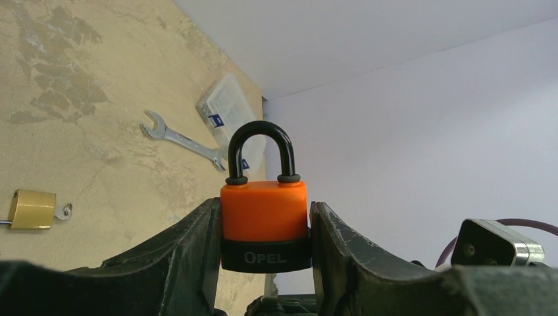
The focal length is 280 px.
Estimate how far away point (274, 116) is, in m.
0.920
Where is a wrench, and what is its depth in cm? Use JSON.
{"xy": [181, 139], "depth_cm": 49.5}
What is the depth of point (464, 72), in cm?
72.6
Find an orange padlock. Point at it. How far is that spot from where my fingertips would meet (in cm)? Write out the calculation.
Where the fingertips would meet: pixel (268, 207), depth ~ 14.8 cm
Orange padlock: pixel (262, 210), depth ~ 12.6 cm
Ahead = object depth - fingertip depth = 12.6 - 14.8 = -2.2 cm
Right of the fingertips ~ -0.1 cm
Down from the fingertips ~ -0.2 cm
Distance = sqrt(ahead**2 + right**2 + down**2) = sqrt((-2.2)**2 + (-0.1)**2 + (-0.2)**2) = 2.2 cm
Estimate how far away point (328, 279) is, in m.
0.091
